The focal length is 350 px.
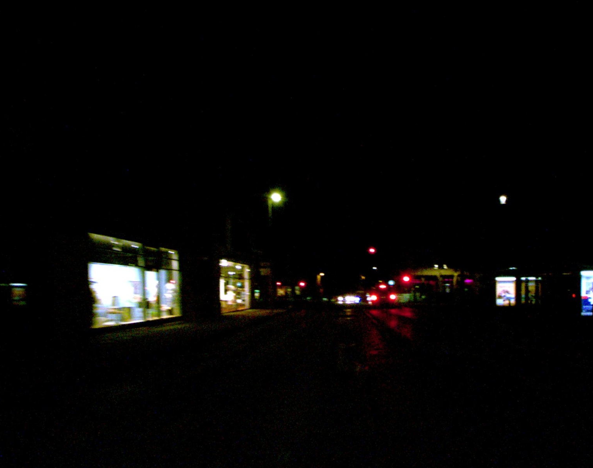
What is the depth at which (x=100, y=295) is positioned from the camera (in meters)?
13.4

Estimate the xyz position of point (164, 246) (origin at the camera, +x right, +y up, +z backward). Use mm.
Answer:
(-6009, -575, -16565)

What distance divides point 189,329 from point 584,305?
16662mm

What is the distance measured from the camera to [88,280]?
11785mm

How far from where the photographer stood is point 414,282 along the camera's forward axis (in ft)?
147

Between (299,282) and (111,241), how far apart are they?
152 feet

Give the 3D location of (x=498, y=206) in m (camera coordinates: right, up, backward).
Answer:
(26.48, 3.62, -46.79)

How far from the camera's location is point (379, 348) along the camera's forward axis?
9479mm

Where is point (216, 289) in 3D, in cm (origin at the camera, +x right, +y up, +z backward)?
(-495, -337, -2179)

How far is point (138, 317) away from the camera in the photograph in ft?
50.7

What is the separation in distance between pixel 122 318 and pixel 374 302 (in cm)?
2047

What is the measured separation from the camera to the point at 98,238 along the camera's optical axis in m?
13.6

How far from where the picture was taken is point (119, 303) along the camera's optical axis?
14.4 metres

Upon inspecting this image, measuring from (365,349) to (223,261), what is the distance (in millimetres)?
15330

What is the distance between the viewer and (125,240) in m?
13.8

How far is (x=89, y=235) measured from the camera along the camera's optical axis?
12.1m
